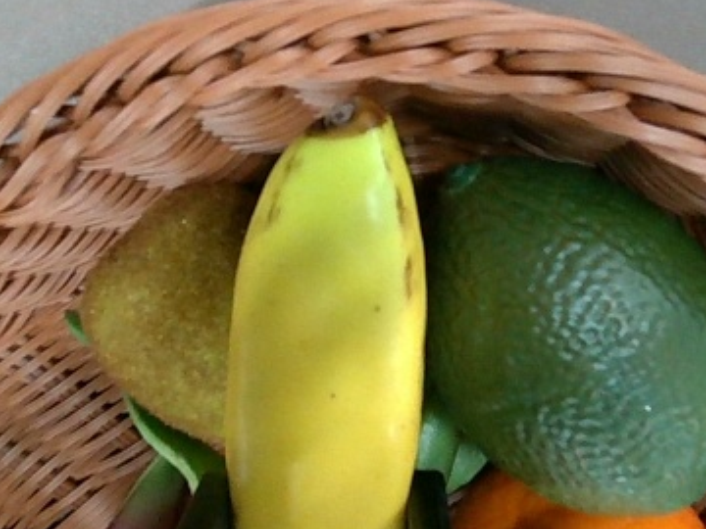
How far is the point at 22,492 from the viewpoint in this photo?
0.811ft

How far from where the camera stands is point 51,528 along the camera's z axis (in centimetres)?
25.5

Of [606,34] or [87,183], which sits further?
[87,183]

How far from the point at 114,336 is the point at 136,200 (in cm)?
3.1

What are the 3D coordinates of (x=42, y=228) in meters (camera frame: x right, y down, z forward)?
(-0.068, -0.008, 0.168)

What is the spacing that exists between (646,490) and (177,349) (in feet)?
0.322

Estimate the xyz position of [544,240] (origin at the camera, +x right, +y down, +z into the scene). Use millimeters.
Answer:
(35, -5, 138)

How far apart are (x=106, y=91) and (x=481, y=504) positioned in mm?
137

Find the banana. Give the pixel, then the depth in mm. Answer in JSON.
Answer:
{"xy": [322, 406], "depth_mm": 132}

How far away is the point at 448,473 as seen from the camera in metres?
0.174

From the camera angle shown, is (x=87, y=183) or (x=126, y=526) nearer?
(x=87, y=183)

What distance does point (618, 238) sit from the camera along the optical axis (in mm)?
137

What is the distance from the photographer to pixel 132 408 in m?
0.184

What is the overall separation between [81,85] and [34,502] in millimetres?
167

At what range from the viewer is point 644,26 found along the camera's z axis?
184 mm

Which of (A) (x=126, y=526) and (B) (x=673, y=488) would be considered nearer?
(B) (x=673, y=488)

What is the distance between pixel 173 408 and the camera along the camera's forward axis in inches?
6.53

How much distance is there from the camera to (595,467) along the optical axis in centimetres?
14.6
